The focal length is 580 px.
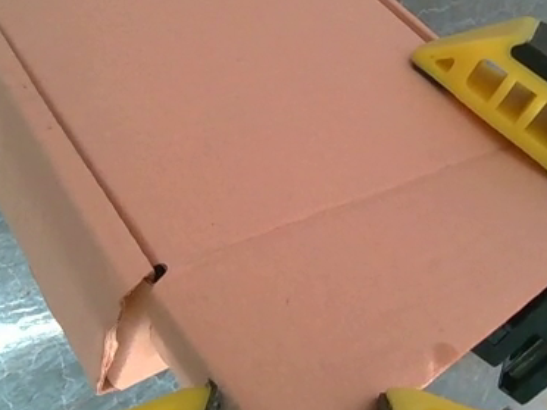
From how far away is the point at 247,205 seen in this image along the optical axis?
0.116 m

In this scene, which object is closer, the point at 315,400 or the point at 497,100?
the point at 315,400

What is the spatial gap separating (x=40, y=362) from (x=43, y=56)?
128 mm

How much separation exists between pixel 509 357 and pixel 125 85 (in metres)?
0.152

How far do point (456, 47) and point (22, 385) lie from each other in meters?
0.188

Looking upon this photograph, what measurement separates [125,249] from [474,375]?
497 millimetres

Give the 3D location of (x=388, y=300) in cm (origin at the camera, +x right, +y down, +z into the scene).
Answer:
(2.2, 1.8, 11.0)

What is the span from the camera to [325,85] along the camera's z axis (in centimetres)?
15.8

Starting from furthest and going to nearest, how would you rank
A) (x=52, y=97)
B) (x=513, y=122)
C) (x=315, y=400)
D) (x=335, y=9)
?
(x=335, y=9)
(x=513, y=122)
(x=52, y=97)
(x=315, y=400)

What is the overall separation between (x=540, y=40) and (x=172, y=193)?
0.120 meters

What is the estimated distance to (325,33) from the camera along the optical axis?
7.11 inches

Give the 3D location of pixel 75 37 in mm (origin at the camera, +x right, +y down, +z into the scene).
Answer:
(-46, -39, 135)

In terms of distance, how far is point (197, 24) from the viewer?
6.26 inches

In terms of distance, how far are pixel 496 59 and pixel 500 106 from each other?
14 millimetres

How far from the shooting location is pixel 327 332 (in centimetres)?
10.0

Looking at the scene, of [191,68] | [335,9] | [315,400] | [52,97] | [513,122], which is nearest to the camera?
[315,400]

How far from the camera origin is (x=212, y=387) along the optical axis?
8.9 centimetres

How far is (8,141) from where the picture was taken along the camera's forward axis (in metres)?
0.123

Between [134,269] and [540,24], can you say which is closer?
[134,269]

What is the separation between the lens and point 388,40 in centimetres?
19.3

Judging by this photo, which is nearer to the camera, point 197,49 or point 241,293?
point 241,293

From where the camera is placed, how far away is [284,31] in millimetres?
173

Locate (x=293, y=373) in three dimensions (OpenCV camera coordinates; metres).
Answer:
(0.003, 0.027, 0.092)
